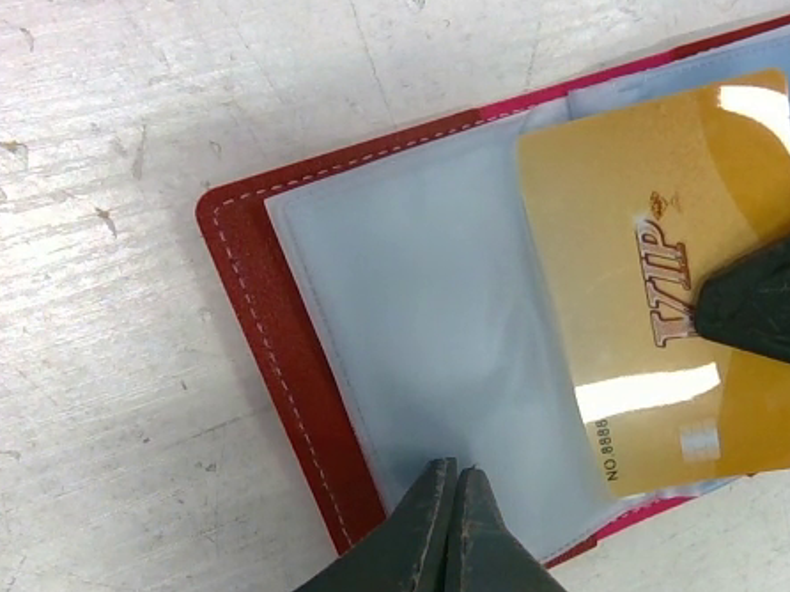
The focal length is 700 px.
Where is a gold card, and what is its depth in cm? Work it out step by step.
Location: (650, 194)
Endpoints: (648, 103), (710, 477)
Size in the image = sqrt((710 - 648)^2 + (477 - 103)^2) = 379 px
Real size: about 8.2 cm
Depth = focal length * real size / size in the image = 700 * 8.2 / 379 = 15.1 cm
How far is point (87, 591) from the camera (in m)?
0.137
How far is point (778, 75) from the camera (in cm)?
13.3
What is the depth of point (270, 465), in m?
0.143
